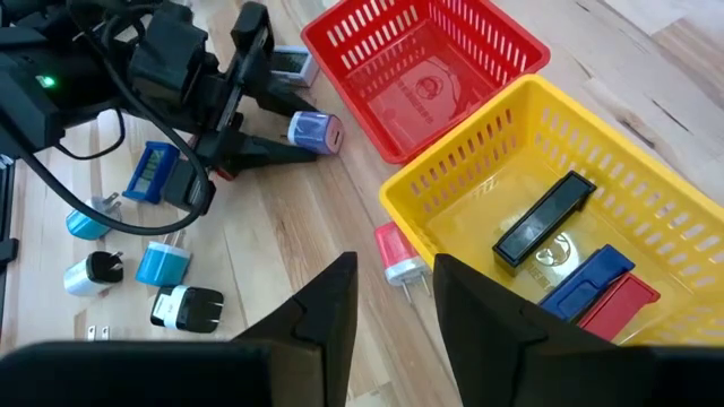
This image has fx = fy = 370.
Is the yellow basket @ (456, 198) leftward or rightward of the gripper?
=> right
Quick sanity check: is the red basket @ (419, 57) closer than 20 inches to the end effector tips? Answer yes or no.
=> Yes.
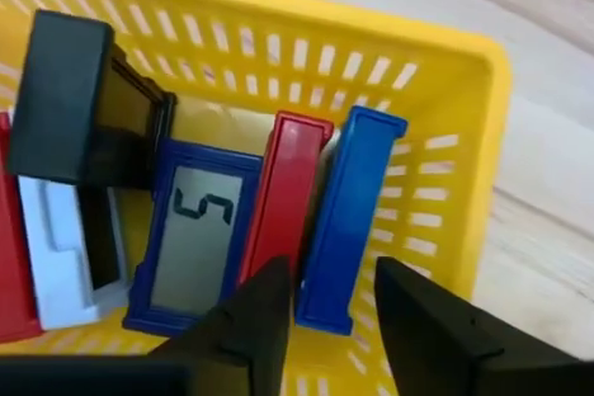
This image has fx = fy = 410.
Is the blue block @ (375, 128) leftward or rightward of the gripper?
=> right
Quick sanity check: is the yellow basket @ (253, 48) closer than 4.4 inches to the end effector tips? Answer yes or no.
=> Yes.
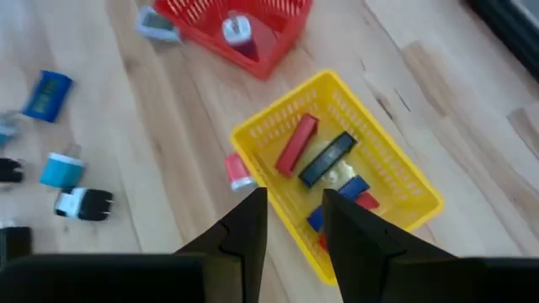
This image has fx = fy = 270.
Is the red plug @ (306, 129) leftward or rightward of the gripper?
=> right
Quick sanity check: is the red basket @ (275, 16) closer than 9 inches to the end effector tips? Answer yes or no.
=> No.
